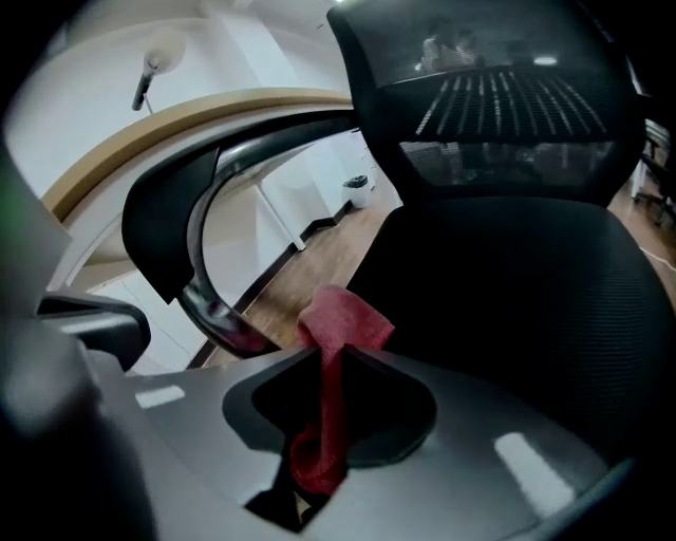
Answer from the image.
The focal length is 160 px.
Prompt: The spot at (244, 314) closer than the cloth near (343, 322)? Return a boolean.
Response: False

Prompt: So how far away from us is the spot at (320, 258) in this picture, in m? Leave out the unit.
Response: 1.229

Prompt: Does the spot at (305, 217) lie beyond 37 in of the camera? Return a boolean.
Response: True

